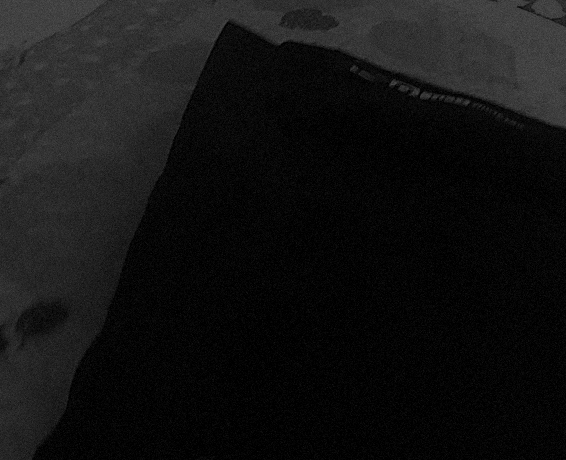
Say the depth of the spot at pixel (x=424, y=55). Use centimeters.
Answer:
I'd estimate 36.3 cm.
